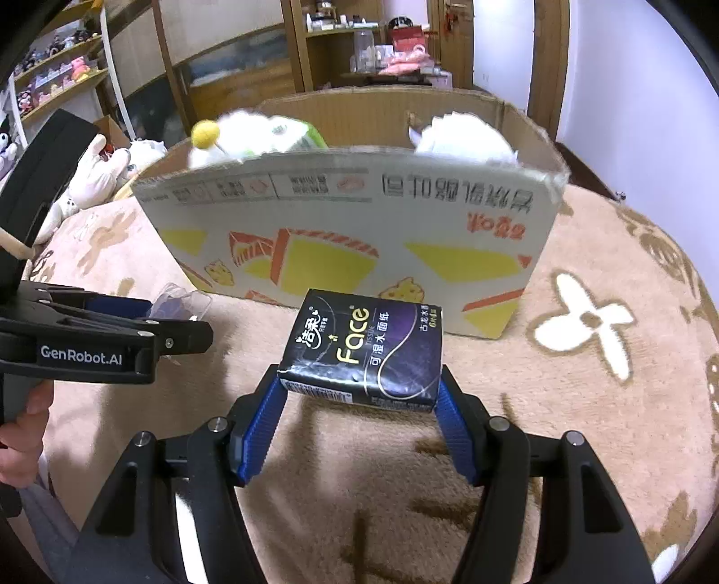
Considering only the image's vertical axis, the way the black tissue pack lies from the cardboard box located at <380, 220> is down.
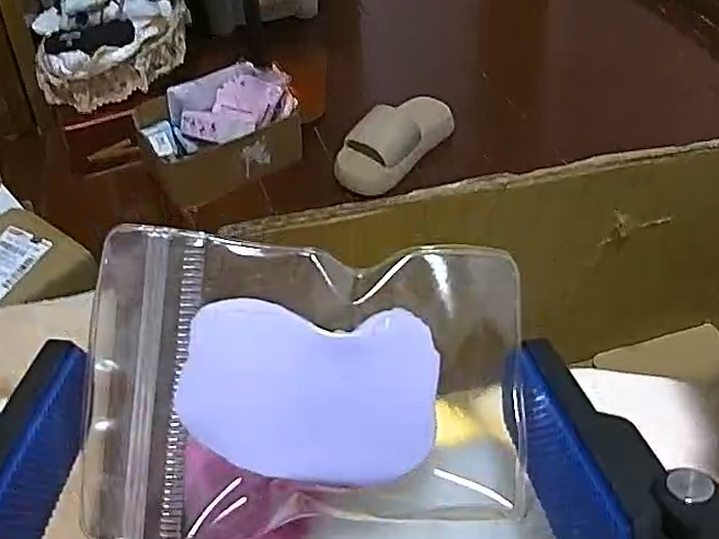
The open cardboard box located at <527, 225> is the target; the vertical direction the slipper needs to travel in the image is down.
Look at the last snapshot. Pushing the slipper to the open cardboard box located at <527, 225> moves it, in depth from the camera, closer
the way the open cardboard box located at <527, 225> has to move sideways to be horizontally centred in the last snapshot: left.
